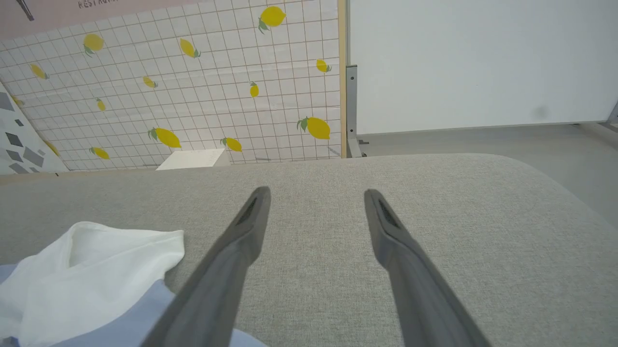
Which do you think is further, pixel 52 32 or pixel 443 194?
pixel 52 32

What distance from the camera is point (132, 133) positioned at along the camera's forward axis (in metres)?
0.896

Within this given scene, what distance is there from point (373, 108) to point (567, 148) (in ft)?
2.639

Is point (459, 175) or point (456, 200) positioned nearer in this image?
point (456, 200)

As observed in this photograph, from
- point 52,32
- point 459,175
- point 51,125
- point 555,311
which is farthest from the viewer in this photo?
point 51,125

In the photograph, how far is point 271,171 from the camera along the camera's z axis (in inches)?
14.29

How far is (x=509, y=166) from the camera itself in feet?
1.165

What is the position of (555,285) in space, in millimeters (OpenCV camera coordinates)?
(220, 101, 198)

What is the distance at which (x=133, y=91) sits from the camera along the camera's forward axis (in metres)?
0.799

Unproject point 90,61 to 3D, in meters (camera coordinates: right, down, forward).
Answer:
(-0.717, -0.364, 0.745)

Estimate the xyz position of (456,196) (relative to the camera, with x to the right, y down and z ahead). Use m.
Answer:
(0.187, 0.031, 0.296)

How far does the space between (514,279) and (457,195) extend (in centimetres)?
11.5

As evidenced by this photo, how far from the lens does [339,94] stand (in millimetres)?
763

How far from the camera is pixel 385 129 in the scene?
3.350 feet

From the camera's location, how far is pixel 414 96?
3.054 ft

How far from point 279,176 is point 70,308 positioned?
255 mm

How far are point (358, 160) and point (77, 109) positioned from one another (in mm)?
1071

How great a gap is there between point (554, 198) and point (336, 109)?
0.599m

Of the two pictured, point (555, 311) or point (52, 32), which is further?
point (52, 32)

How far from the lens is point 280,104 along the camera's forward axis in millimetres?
796

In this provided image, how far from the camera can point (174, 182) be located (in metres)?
0.360

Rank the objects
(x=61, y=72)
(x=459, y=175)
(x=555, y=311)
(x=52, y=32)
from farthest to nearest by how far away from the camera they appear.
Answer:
(x=61, y=72) > (x=52, y=32) > (x=459, y=175) > (x=555, y=311)

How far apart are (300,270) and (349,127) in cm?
84.8
